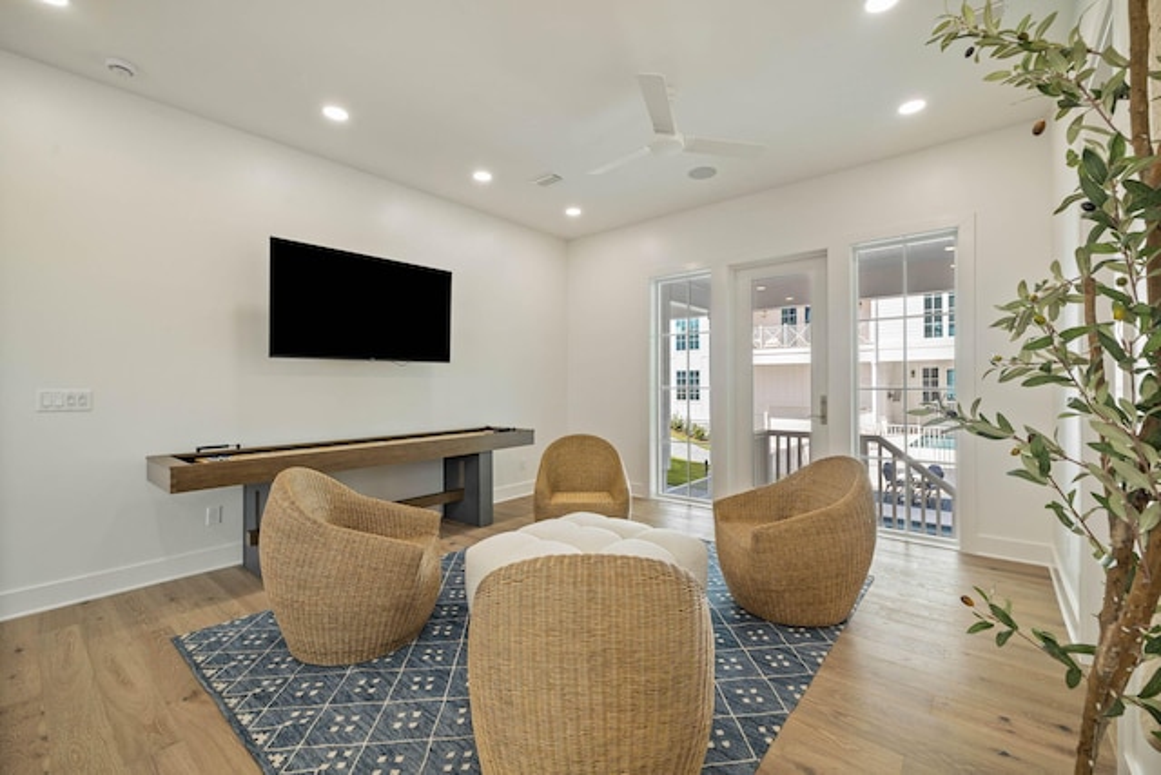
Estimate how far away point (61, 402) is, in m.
2.865
